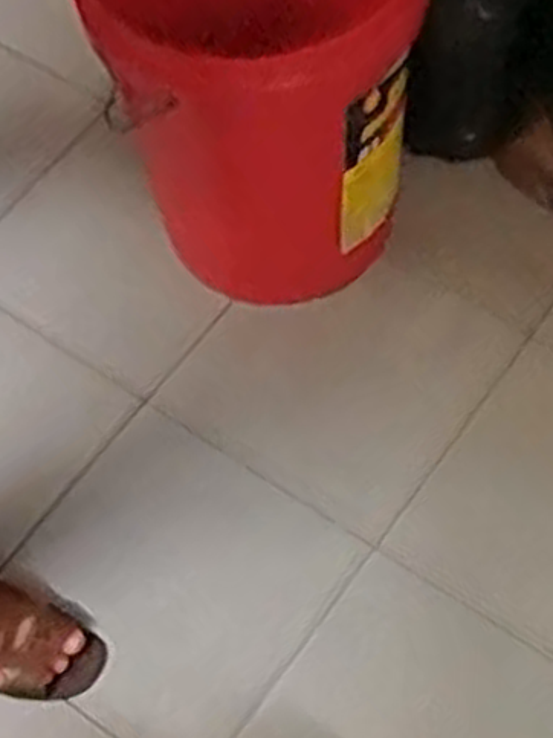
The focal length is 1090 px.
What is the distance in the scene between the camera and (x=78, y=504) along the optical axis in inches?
47.29

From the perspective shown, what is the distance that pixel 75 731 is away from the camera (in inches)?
41.39

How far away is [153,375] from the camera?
50.99 inches

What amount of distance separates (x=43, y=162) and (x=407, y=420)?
62.0 cm

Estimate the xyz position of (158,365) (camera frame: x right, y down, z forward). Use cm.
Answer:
(-13.9, -0.2, 130.7)

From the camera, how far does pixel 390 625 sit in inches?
42.66

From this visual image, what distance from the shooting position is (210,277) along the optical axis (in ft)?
4.302

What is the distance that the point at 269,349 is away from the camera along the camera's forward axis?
1.322 metres

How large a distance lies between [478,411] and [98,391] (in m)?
0.436

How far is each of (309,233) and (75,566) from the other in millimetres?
434

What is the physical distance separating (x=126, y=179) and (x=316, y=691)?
753 millimetres

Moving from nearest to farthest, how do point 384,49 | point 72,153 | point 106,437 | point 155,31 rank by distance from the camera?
1. point 155,31
2. point 384,49
3. point 106,437
4. point 72,153

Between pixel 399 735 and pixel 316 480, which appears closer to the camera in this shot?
pixel 399 735

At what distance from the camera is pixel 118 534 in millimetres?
1172

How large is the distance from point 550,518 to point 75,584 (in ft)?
1.657

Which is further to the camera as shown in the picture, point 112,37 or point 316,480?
point 316,480

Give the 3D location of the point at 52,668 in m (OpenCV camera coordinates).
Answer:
(-0.221, 0.295, 1.059)

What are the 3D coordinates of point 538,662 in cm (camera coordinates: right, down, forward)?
(25.9, 28.9, 104.6)

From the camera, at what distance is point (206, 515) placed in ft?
3.829

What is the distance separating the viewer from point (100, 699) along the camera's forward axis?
1072 millimetres

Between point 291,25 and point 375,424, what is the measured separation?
42.5cm

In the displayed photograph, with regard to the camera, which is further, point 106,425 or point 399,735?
point 106,425

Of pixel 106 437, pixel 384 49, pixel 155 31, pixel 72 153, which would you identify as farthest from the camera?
pixel 72 153
